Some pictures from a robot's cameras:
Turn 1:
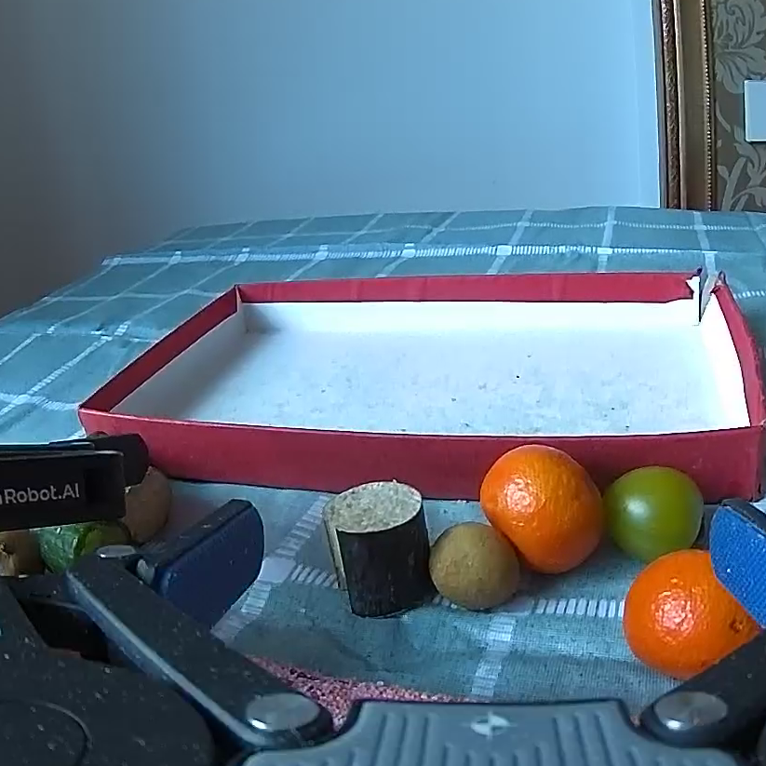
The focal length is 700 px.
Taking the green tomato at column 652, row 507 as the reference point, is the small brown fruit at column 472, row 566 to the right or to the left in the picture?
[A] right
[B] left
B
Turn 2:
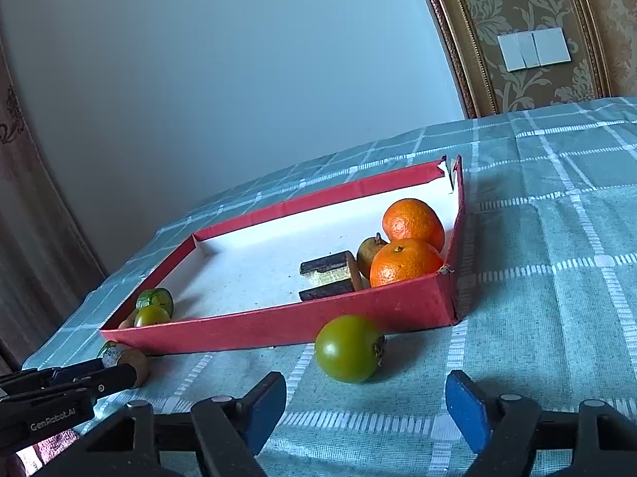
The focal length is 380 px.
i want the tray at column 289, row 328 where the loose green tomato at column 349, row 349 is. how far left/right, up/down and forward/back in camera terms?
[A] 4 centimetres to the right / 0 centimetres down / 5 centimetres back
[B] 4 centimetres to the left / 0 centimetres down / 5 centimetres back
A
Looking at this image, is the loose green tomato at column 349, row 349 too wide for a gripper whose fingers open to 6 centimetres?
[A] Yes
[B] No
B
